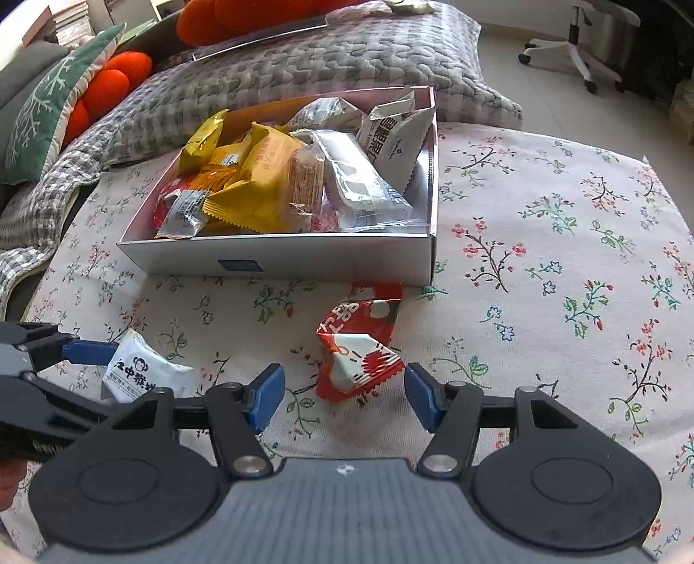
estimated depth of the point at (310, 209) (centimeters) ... 18.5
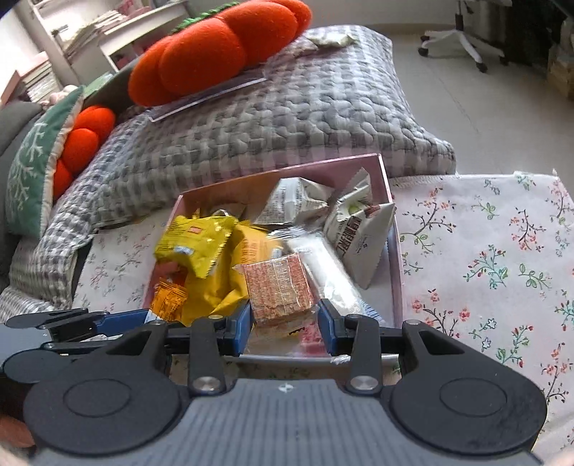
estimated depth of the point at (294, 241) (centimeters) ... 21.4
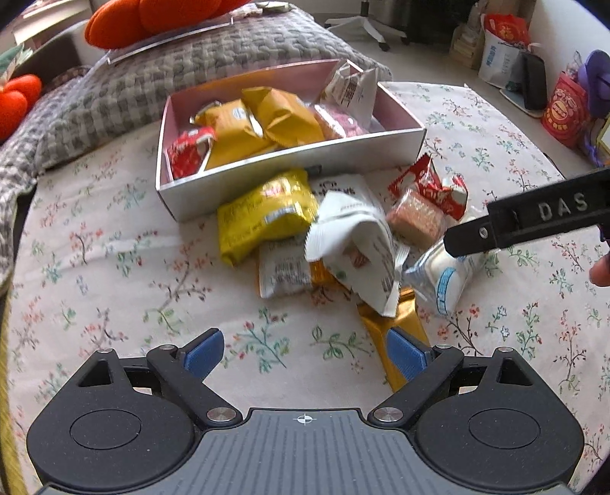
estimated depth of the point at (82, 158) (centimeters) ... 30.3
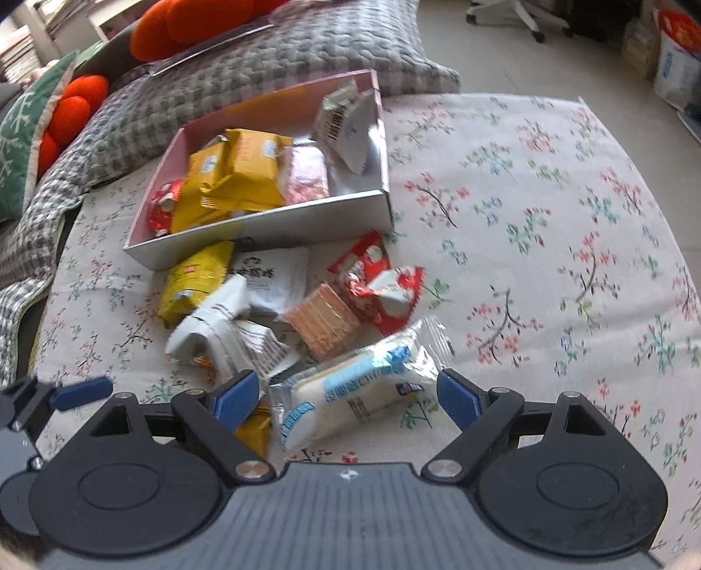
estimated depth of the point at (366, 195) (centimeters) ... 20.8
